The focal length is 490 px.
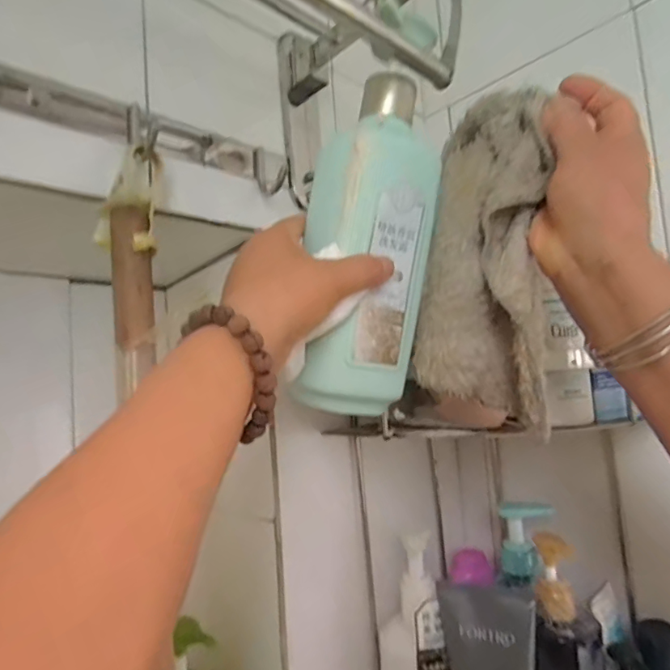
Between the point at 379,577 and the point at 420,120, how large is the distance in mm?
533

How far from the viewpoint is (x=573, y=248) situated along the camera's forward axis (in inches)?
10.14

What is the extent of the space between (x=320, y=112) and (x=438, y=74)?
0.186 m

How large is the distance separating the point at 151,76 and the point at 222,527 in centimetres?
43.6

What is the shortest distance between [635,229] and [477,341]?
4.20 inches

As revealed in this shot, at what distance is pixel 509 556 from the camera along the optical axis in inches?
18.31

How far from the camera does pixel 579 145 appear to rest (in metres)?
0.264

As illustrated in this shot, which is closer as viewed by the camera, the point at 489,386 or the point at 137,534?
the point at 137,534

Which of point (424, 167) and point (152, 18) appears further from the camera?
point (152, 18)

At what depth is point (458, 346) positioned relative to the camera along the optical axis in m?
0.314

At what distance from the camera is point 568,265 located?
0.262 m

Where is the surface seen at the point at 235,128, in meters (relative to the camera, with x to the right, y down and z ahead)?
(-0.102, -0.212, 0.497)

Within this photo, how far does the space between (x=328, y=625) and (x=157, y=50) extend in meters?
0.566

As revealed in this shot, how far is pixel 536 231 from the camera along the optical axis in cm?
28.2

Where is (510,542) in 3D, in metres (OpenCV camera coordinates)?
(0.172, 0.203, 0.474)

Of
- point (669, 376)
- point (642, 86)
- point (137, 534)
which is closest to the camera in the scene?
point (137, 534)

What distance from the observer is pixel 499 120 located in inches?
11.92

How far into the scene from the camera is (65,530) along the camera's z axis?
15.3 centimetres

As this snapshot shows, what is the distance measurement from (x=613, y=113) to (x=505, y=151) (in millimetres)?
64

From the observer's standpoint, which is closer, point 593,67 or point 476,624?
point 476,624

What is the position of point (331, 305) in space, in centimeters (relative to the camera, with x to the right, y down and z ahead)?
(-0.2, -1.7, 27.3)

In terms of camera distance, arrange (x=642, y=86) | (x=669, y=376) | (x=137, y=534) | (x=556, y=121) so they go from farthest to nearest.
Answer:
(x=642, y=86) > (x=556, y=121) > (x=669, y=376) > (x=137, y=534)

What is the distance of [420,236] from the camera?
321 mm
